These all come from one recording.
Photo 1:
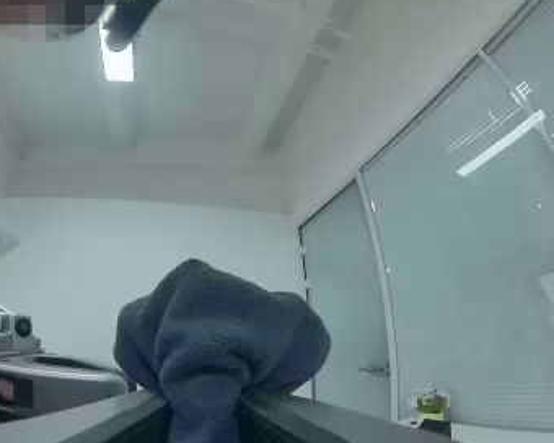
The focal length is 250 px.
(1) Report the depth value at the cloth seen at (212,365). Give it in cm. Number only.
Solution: 8
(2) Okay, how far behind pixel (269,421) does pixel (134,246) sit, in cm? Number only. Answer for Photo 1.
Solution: 182
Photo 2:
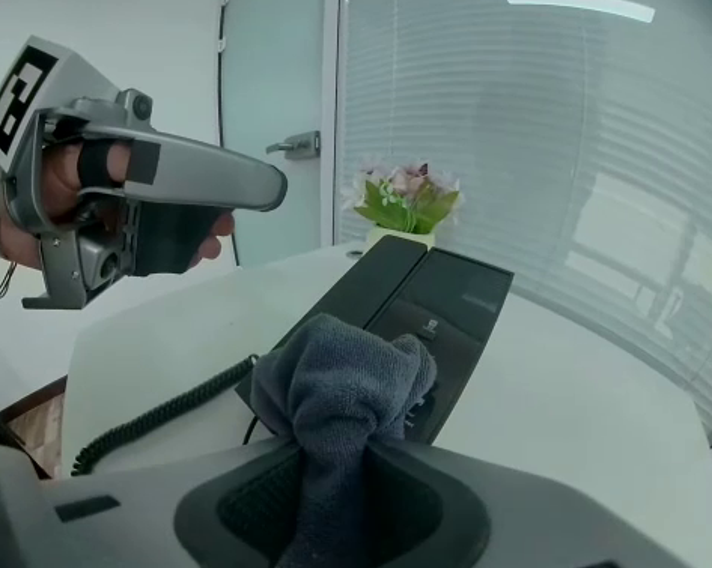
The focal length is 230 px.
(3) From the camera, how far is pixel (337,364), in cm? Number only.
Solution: 10
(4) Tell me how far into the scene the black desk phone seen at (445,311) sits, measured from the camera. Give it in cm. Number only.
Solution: 15
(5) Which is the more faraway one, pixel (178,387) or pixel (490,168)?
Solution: pixel (490,168)
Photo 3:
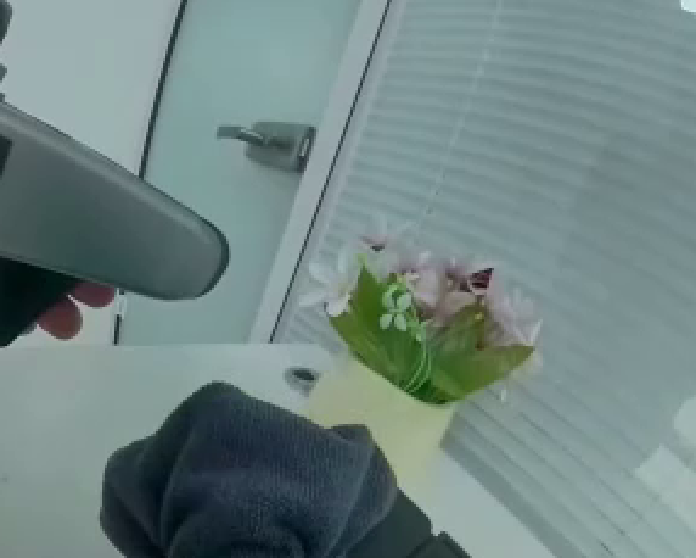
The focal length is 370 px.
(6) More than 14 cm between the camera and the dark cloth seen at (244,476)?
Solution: No.
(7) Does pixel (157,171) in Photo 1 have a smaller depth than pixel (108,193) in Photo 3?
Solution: No.
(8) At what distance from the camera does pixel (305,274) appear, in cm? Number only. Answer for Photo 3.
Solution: 59
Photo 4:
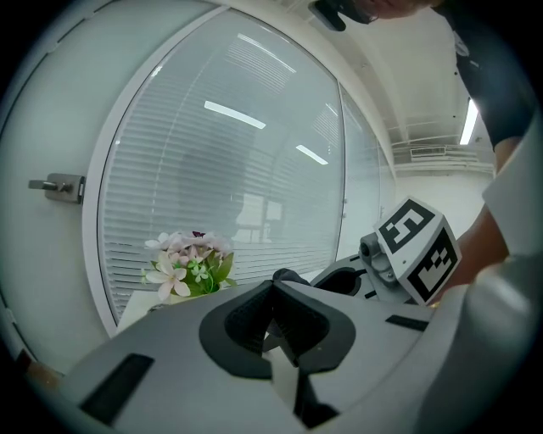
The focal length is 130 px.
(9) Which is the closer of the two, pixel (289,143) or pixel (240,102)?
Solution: pixel (240,102)
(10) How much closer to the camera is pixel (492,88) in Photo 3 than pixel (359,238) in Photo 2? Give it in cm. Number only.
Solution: 19
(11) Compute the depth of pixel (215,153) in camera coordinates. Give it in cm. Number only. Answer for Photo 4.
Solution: 35
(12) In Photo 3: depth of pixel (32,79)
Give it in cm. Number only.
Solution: 86
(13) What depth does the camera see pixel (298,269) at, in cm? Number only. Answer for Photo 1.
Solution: 237
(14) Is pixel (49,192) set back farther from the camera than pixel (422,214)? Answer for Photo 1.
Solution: Yes.
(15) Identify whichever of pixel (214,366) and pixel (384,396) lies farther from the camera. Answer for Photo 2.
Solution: pixel (214,366)
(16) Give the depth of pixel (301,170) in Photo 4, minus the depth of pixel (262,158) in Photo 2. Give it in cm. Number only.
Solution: -29
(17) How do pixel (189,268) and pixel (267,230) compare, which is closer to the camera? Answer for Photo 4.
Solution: pixel (189,268)
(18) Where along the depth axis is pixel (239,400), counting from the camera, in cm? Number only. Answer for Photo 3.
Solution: 9
